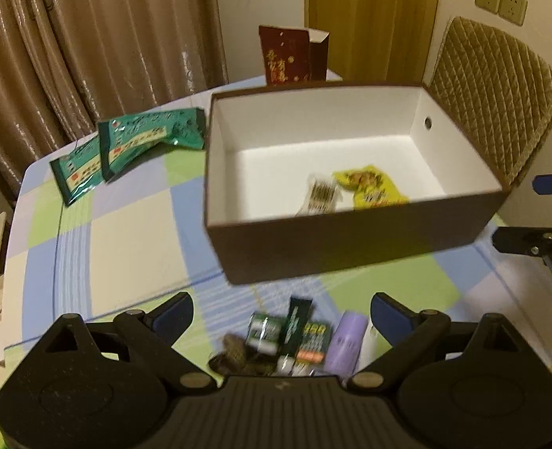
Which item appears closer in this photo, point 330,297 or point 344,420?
point 344,420

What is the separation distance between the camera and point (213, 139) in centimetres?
33.1

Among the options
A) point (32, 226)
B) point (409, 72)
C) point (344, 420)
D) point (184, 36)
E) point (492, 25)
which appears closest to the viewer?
point (344, 420)

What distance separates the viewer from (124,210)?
39.2 centimetres

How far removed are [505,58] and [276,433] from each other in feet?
2.80

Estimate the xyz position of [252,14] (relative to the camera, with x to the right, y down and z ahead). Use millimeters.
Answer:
(-81, -667, 766)

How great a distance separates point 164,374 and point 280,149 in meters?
0.41

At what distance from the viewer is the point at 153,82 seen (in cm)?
115.4

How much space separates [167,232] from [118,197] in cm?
12.1

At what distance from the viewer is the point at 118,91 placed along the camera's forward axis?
1115 millimetres

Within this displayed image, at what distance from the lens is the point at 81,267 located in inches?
13.22

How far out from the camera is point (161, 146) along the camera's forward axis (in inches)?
18.61

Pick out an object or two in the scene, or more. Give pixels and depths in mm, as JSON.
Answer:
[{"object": "pale striped packet", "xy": [320, 196], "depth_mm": 354}, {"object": "brown cardboard box", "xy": [351, 246], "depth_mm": 279}, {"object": "dark green slim carton", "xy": [315, 343], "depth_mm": 258}, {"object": "yellow snack packet", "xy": [371, 188], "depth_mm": 371}, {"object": "lilac tube", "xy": [347, 342], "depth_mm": 248}, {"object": "green battery pack", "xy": [266, 331], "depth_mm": 254}]

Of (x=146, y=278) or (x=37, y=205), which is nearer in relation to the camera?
(x=146, y=278)

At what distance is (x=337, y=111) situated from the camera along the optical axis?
408 mm

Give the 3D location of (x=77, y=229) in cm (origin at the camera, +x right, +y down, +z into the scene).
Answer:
(-30.0, 0.7, 37.4)

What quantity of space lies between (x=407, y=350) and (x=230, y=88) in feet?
2.05

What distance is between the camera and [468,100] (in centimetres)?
64.9
